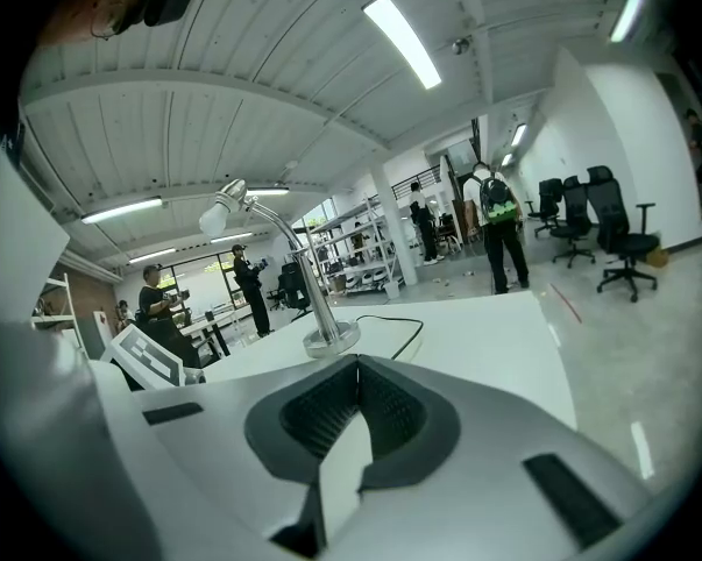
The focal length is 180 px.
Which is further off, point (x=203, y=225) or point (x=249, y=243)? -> point (x=249, y=243)
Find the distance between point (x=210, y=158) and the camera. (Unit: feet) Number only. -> 5.8
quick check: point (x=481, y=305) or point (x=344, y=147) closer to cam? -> point (x=481, y=305)
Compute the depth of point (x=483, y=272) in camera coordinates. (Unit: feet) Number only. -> 8.2
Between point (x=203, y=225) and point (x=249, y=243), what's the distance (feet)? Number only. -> 18.2
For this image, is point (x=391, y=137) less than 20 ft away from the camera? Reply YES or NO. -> YES
